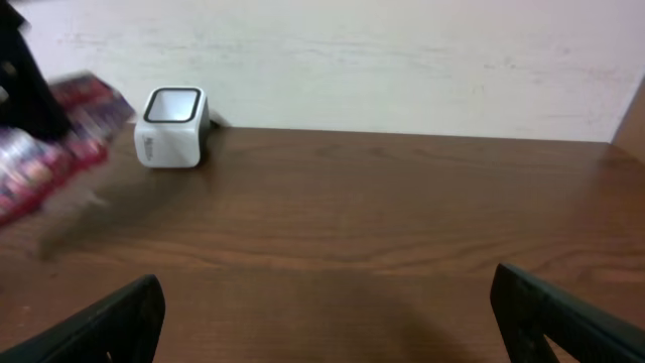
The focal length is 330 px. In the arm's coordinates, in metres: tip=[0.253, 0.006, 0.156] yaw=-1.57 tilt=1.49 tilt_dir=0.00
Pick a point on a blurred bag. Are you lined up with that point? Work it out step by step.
Blurred bag: pixel (38, 169)
Spot straight below the gripper: below the picture
Gap right in the picture: about -0.235 m
Gap up in the picture: about 0.172 m
Picture right, in the arm's axes = (cos(yaw), sin(yaw)) = (cos(-1.57), sin(-1.57)) = (0.001, -1.000)
Picture up, in the arm's axes = (-sin(yaw), cos(yaw)) = (1.000, 0.001)
Move = gap right * picture right + gap up * picture up = -0.235 * (0.001, -1.000) + 0.172 * (1.000, 0.001) = (0.172, 0.235) m
Goal = tip + move = (0.253, 0.006) + (0.172, 0.235) = (0.425, 0.241) m
Length of the move = sqrt(0.172^2 + 0.235^2) = 0.291 m
Lined up (within 0.02 m)? 0.291 >= 0.02, so no
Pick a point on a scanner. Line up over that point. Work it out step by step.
Scanner: pixel (173, 127)
Spot straight below the gripper: below the picture
Gap right in the picture: about -0.203 m
Gap up in the picture: about 0.360 m
Picture right, in the arm's axes = (cos(yaw), sin(yaw)) = (cos(-1.57), sin(-1.57)) = (0.001, -1.000)
Picture up, in the arm's axes = (-sin(yaw), cos(yaw)) = (1.000, 0.001)
Move = gap right * picture right + gap up * picture up = -0.203 * (0.001, -1.000) + 0.360 * (1.000, 0.001) = (0.360, 0.203) m
Goal = tip + move = (0.253, 0.006) + (0.360, 0.203) = (0.613, 0.209) m
Length of the move = sqrt(0.360^2 + 0.203^2) = 0.413 m
Lined up before the move (within 0.02 m)? 0.413 >= 0.02, so no
